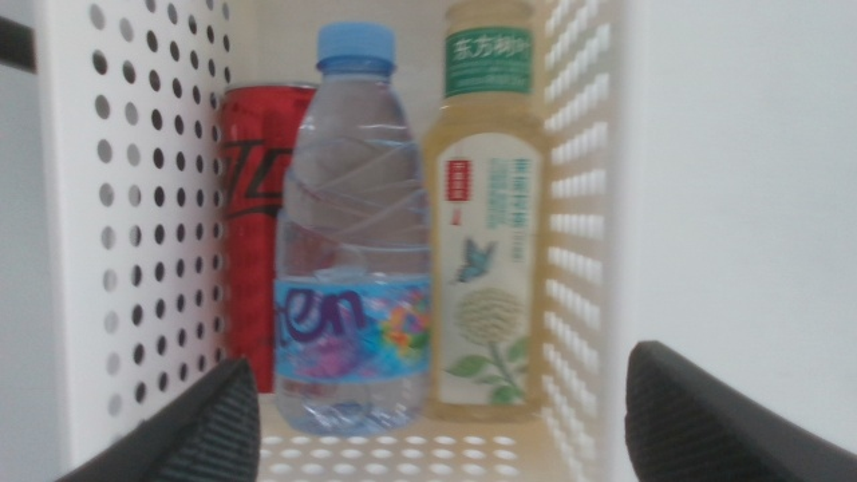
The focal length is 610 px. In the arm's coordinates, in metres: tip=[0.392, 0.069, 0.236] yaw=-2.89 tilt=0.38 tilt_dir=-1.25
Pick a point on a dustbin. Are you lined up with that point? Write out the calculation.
Dustbin: pixel (81, 228)
Going straight down, the gripper lands at: (449, 319)
Error right in the image ~ -0.121 m
Error up in the image ~ 0.040 m
Image right, in the arm's axes = (cos(yaw), sin(yaw)) = (cos(-2.89), sin(-2.89)) = (-0.969, -0.249)
Image up, in the arm's axes = (-sin(yaw), cos(yaw)) = (0.249, -0.969)
Move = error right * image right + error up * image up = -0.121 * (-0.969, -0.249) + 0.040 * (0.249, -0.969) = (0.127, -0.009) m
Goal = tip + move = (0.392, 0.069) + (0.127, -0.009) = (0.519, 0.060) m
Length of the move = sqrt(0.127**2 + (-0.009)**2) = 0.127 m
Lined up (within 0.02 m)? 0.127 >= 0.02, so no
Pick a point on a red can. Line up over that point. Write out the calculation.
Red can: pixel (252, 189)
Going straight down, the gripper lands at: (449, 319)
Error right in the image ~ -0.087 m
Error up in the image ~ 0.060 m
Image right, in the arm's axes = (cos(yaw), sin(yaw)) = (cos(-2.89), sin(-2.89)) = (-0.969, -0.249)
Image up, in the arm's axes = (-sin(yaw), cos(yaw)) = (0.249, -0.969)
Move = error right * image right + error up * image up = -0.087 * (-0.969, -0.249) + 0.060 * (0.249, -0.969) = (0.099, -0.036) m
Goal = tip + move = (0.392, 0.069) + (0.099, -0.036) = (0.491, 0.033) m
Length of the move = sqrt(0.099**2 + (-0.036)**2) = 0.105 m
Lined up already (within 0.02 m)? 0.105 >= 0.02, so no
